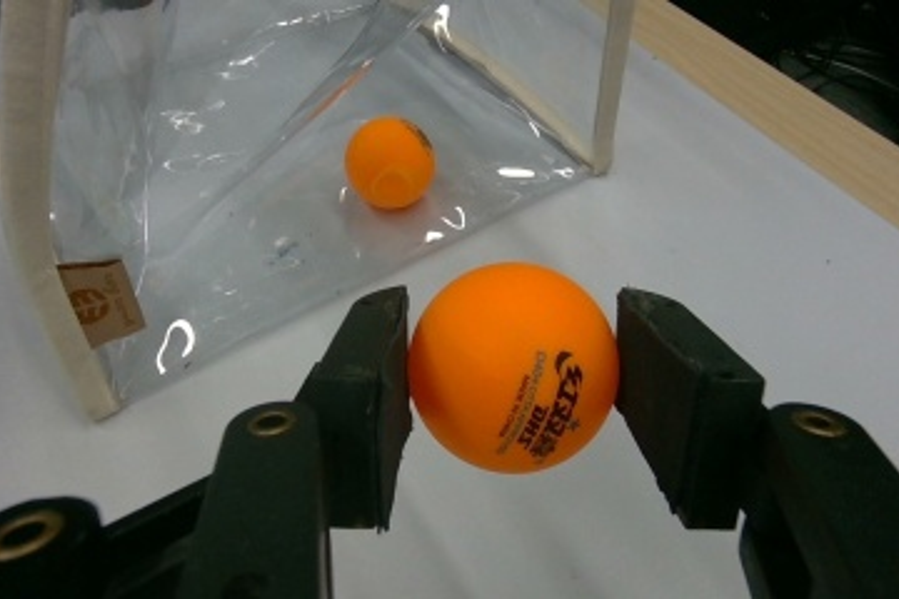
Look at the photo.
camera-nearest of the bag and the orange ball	The orange ball
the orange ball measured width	3 centimeters
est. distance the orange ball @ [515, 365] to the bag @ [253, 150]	24 centimeters
